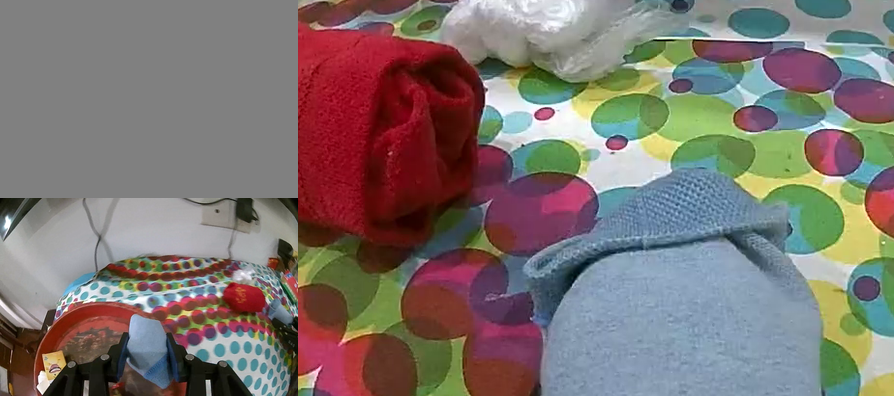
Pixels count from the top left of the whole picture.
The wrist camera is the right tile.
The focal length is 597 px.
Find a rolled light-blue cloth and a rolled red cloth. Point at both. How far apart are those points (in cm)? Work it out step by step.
Rolled light-blue cloth: at (678, 388), depth ≈ 8.2 cm
Rolled red cloth: at (354, 133), depth ≈ 12.8 cm
Gap across the image ≈ 9.1 cm
Depth gap = 12.8 − 8.2 = 4.6 cm
Total distance = √(gap across the image² + depth gap²) = √(9.1² + 4.6²) = 10.2 cm
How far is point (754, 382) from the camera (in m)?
0.085
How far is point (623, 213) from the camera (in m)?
0.115
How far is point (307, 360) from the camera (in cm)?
13.4
